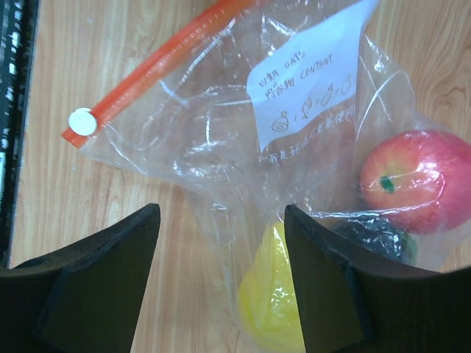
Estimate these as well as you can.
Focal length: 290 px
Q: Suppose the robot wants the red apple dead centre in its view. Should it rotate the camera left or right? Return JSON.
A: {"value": "right"}
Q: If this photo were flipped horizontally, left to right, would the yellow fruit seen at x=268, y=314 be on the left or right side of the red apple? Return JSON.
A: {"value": "right"}
